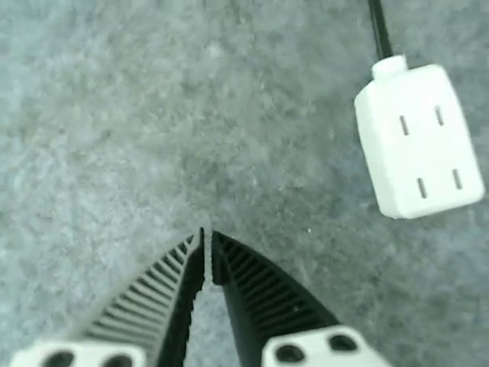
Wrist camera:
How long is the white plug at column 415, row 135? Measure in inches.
2.2 inches
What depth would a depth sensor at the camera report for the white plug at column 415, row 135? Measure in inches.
4.5 inches
